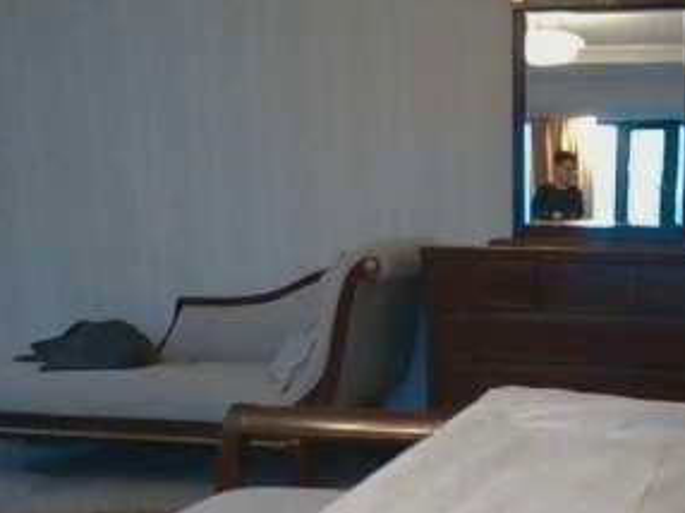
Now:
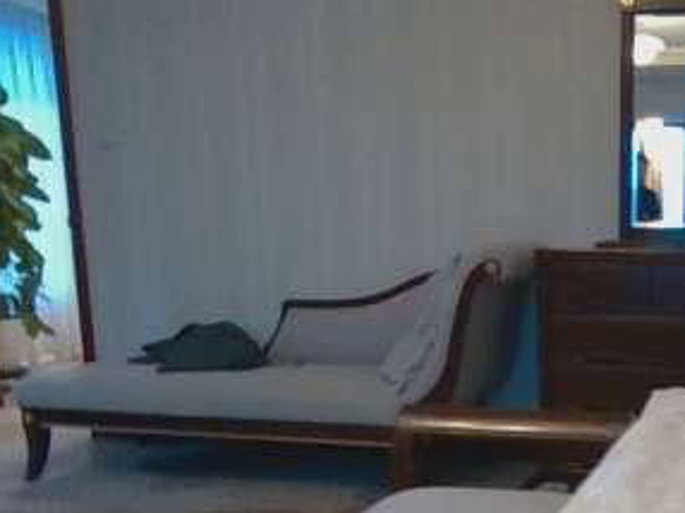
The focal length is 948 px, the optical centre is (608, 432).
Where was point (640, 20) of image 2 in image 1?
[533, 17]
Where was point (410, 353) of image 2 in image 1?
[296, 352]
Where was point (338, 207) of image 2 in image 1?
[232, 203]
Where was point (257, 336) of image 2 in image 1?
[151, 334]
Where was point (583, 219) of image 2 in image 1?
[479, 217]
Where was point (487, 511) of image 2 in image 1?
[299, 511]
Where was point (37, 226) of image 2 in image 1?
out of view
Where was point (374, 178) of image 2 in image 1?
[268, 175]
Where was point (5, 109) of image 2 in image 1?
out of view
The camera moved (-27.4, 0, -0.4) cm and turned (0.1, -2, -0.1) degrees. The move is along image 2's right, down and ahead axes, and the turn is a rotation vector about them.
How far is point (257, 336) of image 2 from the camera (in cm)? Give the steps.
Same point in image 1: (151, 334)
Lens distortion: small
Corrected for the turn = (151, 334) rotated by (-0.1, 2, 0.1) degrees = (191, 336)
Shift in x = 191 - 257 = -66 px
Pixels from centre = 191 - 608 = -417 px
Depth = (focal length * move right - pixels from centre * move ahead) / shift = (948 * (-27.4) - (-417) * (-0.4)) / (-66) = (-25975.2 - 166.8) / (-66) = -26142 / (-66) = 396.1 cm
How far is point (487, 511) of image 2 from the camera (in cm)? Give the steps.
Same point in image 1: (299, 511)
Lens distortion: small
Corrected for the turn = (299, 511) rotated by (-0.1, 2, 0.1) degrees = (335, 511)
Shift in x = 335 - 487 = -152 px
Pixels from centre = 335 - 608 = -273 px
Depth = (focal length * move right - pixels from centre * move ahead) / shift = (948 * (-27.4) - (-273) * (-0.4)) / (-152) = (-25975.2 - 109.2) / (-152) = -26084.4 / (-152) = 171.6 cm
